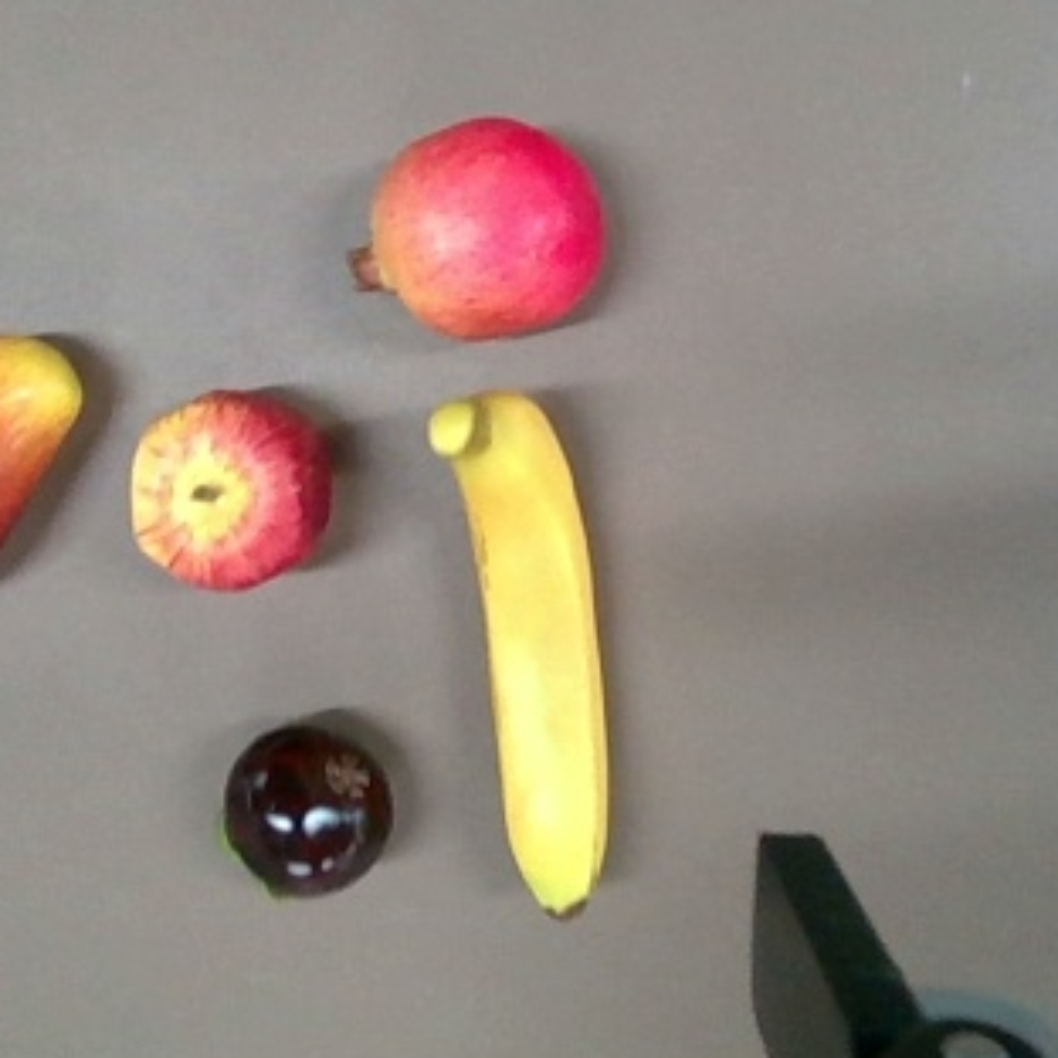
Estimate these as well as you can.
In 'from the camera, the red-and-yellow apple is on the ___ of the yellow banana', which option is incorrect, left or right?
Right.
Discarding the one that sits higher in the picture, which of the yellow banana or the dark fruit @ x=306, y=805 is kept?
The dark fruit.
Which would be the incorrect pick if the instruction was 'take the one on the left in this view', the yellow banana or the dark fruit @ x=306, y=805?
The yellow banana.
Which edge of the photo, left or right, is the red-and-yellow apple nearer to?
Left.
